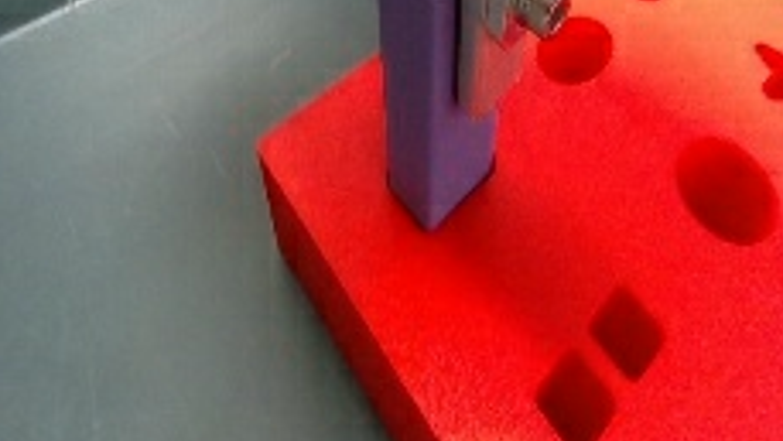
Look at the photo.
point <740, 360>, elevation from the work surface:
0.05 m
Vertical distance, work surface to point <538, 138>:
0.05 m
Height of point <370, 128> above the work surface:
0.05 m
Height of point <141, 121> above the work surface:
0.00 m
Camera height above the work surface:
0.20 m
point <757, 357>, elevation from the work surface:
0.05 m
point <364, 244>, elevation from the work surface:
0.05 m
